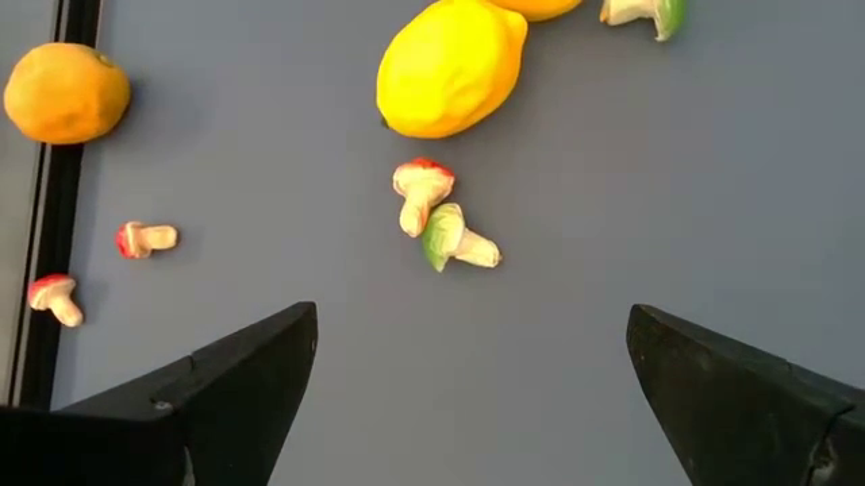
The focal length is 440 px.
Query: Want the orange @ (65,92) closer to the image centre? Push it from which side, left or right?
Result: left
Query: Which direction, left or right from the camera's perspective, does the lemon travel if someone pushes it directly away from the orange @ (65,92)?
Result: right
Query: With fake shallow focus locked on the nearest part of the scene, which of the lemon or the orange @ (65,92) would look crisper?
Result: the lemon
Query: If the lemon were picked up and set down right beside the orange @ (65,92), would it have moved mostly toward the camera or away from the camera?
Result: away from the camera
